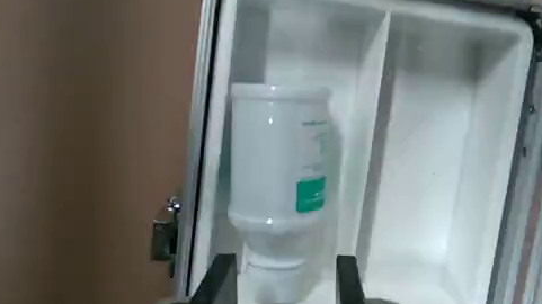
<question>Teleop here, how wide is the white bottle so I can set the jaws? Reply in plain English.</question>
<answer>I'd say 41 millimeters.</answer>
<question>What's the physical length of the white bottle? Reply in plain English.</question>
<answer>Maybe 97 millimeters.</answer>
